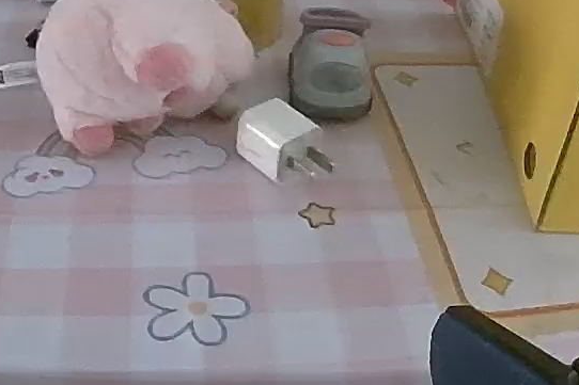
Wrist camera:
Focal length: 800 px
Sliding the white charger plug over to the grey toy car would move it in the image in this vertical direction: up.
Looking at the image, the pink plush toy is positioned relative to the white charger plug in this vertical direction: up.
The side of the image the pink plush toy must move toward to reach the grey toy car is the right.
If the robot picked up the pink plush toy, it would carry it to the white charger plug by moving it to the right in the frame.
